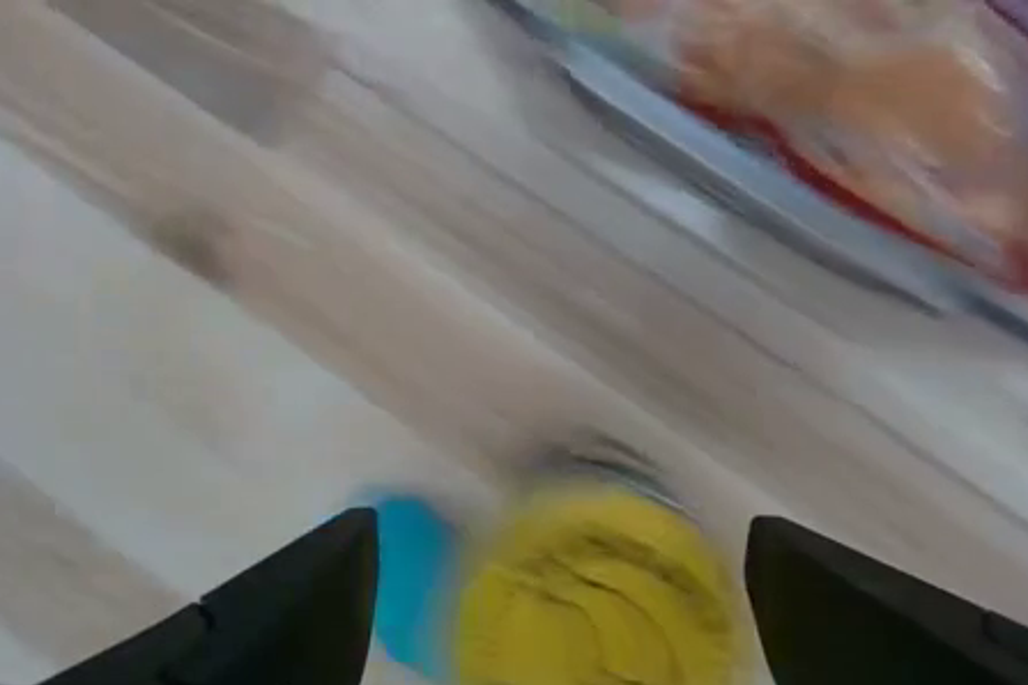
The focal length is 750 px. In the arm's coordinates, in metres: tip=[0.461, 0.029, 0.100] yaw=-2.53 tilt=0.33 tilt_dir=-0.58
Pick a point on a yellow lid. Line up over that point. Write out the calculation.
Yellow lid: at (594, 644)
Spot straight below the gripper: (570, 542)
Offset right in the image ~ 0.004 m
Offset up in the image ~ -0.016 m
Image right, in the arm's axes = (cos(yaw), sin(yaw)) = (cos(-2.53), sin(-2.53)) = (-0.819, -0.574)
Image up, in the arm's axes = (-sin(yaw), cos(yaw)) = (0.574, -0.819)
Move = offset right * image right + offset up * image up = 0.004 * (-0.819, -0.574) + (-0.016) * (0.574, -0.819) = (-0.012, 0.011) m
New position = tip + move = (0.461, 0.029) + (-0.012, 0.011) = (0.449, 0.040) m
Length of the move = sqrt((-0.012)**2 + 0.011**2) = 0.016 m
Already lined up (within 0.02 m)? 0.016 < 0.02, so yes
